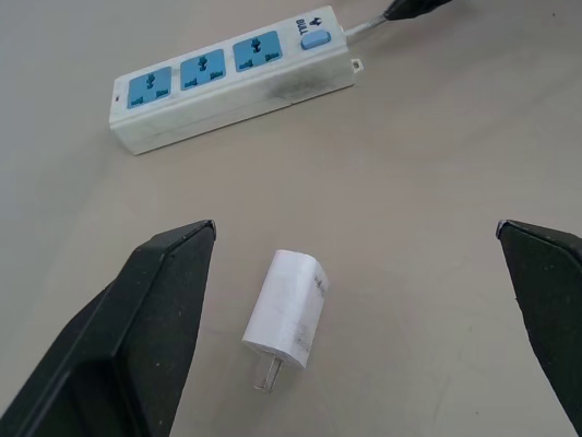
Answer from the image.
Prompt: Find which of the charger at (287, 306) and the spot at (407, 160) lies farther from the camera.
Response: The spot at (407, 160), by depth.

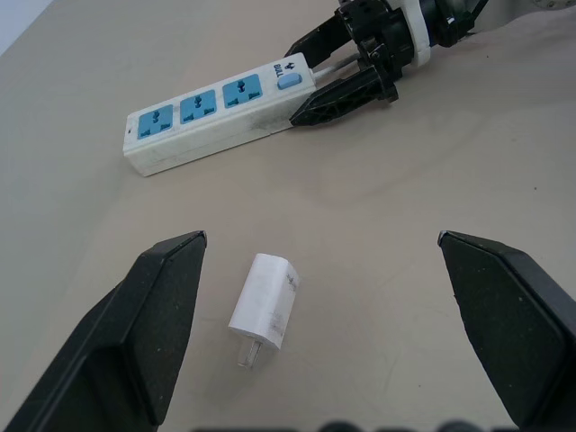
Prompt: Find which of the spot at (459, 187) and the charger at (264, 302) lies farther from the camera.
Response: The spot at (459, 187), by depth.

